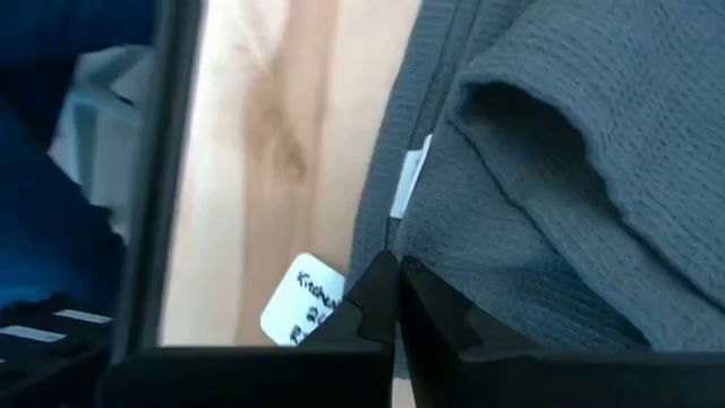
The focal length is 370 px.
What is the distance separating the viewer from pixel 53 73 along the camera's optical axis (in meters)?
0.544

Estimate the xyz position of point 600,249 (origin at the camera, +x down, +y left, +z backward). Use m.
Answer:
(0.012, -0.067, -0.103)

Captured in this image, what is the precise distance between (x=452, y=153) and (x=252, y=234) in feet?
0.278

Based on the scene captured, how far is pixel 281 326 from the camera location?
14.5 cm

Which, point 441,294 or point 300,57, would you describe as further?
point 300,57

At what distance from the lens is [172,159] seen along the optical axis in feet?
0.498

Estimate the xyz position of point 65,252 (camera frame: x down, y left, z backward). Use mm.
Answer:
(62, 396, -483)

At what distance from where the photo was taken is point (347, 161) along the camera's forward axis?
143 millimetres

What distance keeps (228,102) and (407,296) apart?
4.33 inches

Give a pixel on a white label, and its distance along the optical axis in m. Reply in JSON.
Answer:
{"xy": [304, 299], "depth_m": 0.143}

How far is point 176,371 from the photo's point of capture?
34 mm

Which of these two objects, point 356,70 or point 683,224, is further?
point 356,70

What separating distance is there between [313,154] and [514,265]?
0.083 m

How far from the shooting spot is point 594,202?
0.348 ft

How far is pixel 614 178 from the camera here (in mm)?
98

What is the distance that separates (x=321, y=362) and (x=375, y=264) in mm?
62

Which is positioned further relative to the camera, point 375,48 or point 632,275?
point 375,48

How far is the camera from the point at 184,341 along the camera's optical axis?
0.502 feet
